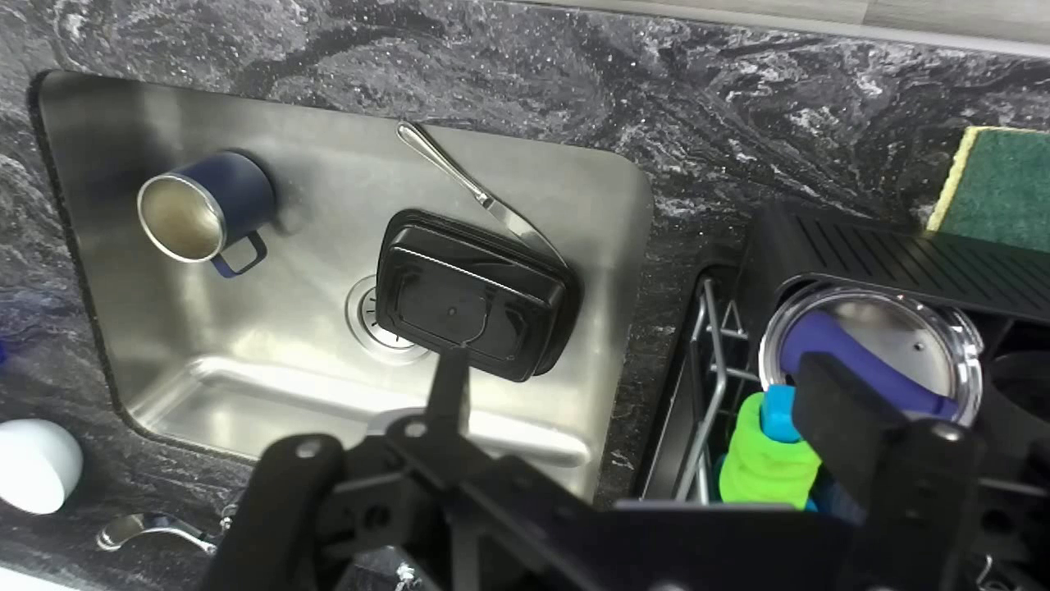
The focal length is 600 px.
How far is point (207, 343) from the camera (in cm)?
78.0
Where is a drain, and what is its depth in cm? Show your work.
Position in the image: (391, 347)
Edge pixels: (352, 288), (404, 362)
Span in the image = √((404 − 352)² + (362 − 288)²) = 90 px
Actual span ≈ 10.9 cm
Distance = focal length × actual span / span in the image = 600 × 10.9 / 90 = 72.7 cm
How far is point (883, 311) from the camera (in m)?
0.288
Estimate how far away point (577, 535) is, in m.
0.080
